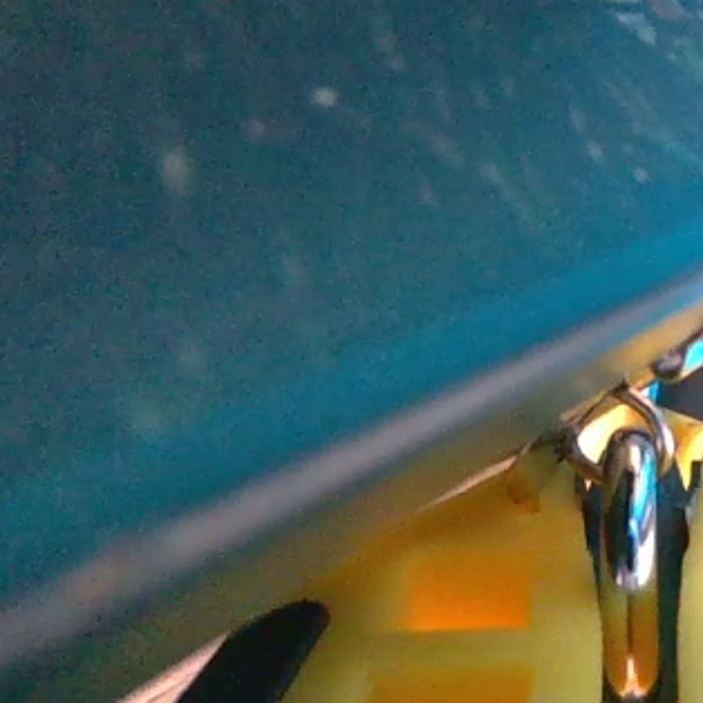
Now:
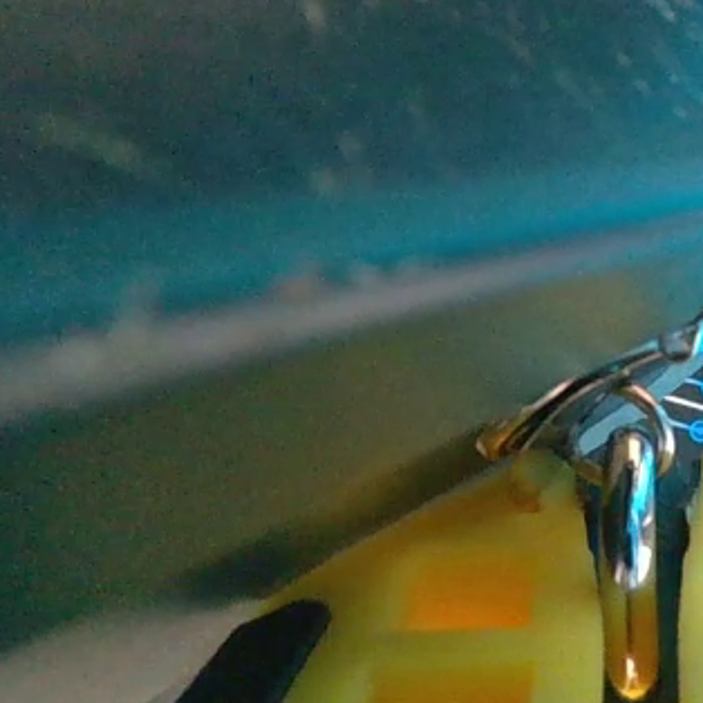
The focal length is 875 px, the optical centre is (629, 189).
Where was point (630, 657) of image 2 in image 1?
moved
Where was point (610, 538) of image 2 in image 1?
on the gripper
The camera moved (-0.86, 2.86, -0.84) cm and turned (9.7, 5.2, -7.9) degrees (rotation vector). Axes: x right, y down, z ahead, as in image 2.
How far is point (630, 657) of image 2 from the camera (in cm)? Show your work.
In image 1: it moved, so can't triangulate
Estimated depth: about 6.6 cm
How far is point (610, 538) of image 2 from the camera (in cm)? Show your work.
In image 1: it moves with the camera, so can't triangulate
Estimated depth: about 7.1 cm
